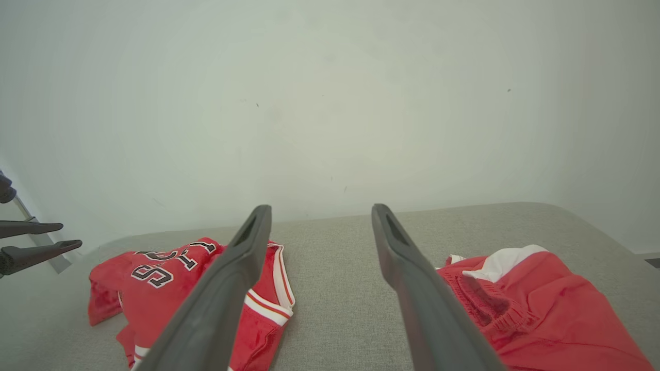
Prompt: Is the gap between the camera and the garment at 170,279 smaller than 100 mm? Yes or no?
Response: no

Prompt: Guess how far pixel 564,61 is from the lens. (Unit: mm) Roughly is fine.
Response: ~496 mm

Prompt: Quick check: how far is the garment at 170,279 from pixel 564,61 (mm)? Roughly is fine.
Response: ~796 mm

